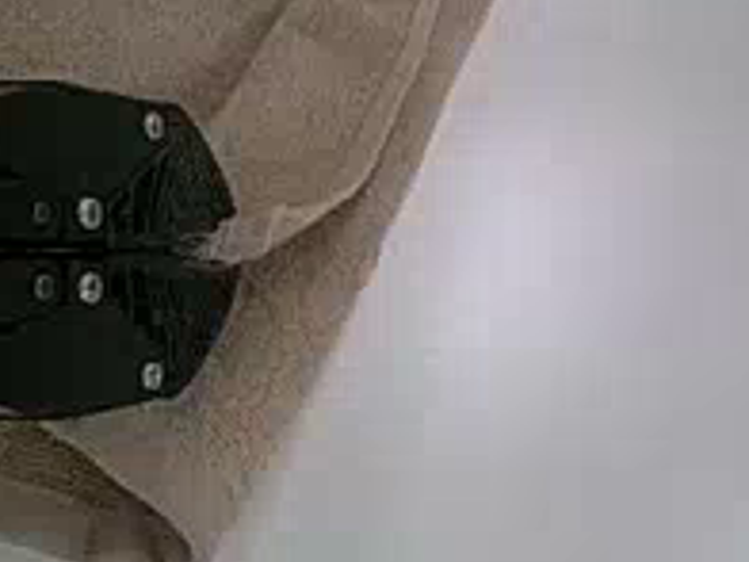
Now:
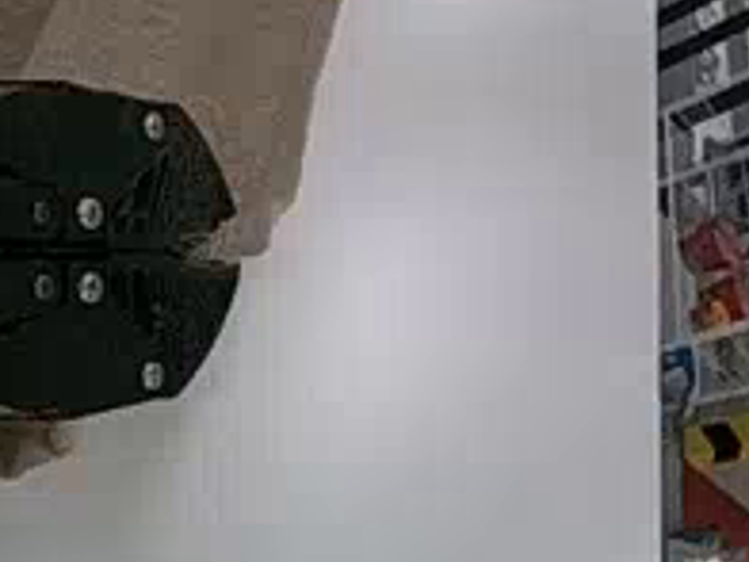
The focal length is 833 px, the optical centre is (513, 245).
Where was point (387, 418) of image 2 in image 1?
[478, 428]
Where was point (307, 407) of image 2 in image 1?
[378, 418]
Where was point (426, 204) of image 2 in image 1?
[531, 165]
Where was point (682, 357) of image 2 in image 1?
out of view
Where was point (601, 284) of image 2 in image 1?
[737, 258]
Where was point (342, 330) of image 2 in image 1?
[424, 322]
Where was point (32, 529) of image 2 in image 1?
out of view
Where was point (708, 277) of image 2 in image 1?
out of view
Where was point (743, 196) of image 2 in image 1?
out of view
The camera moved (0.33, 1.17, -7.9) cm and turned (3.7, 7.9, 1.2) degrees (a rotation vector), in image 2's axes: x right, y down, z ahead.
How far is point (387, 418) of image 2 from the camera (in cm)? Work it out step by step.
Match in image 1: (478, 428)
Lens distortion: small
With the camera's turn undone = (478, 428) rotated by (-3.7, -7.9, -1.2) degrees = (364, 491)
Shift in y = 491 - 418 = 73 px
Pixels from centre = 491 - 245 = 246 px
Depth = (focal length * move down - pixels from centre * move ahead) / shift = (833 * 1.17 - 246 * (-7.9)) / 73 = (974.61 - (-1943.4)) / 73 = 2918.01 / 73 = 40.0 cm
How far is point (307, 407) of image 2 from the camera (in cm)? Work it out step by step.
Match in image 1: (378, 418)
Lens distortion: small
With the camera's turn undone = (378, 418) rotated by (-3.7, -7.9, -1.2) degrees = (258, 486)
Shift in y = 486 - 407 = 79 px
Pixels from centre = 486 - 245 = 241 px
Depth = (focal length * move down - pixels from centre * move ahead) / shift = (833 * 1.17 - 241 * (-7.9)) / 79 = (974.61 - (-1903.9)) / 79 = 2878.51 / 79 = 36.4 cm
